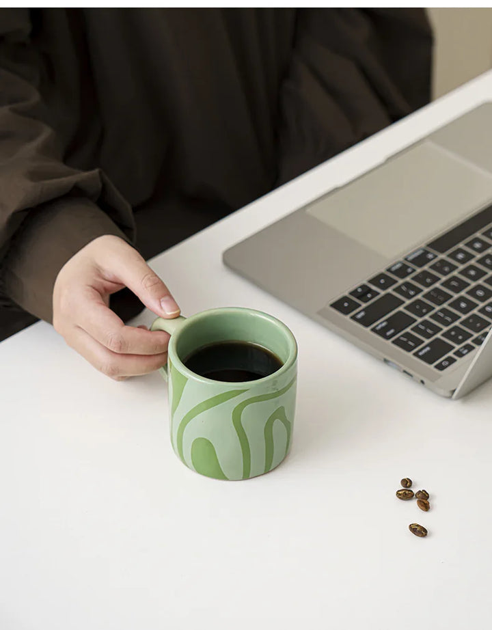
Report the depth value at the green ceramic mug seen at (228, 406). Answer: 82.6 centimeters
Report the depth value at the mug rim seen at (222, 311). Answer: 88.1 centimeters
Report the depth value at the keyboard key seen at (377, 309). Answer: 98.1 centimeters
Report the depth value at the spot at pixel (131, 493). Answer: 87.4 centimeters
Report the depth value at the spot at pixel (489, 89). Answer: 128.6 centimeters
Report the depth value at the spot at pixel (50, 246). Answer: 103.2 centimeters
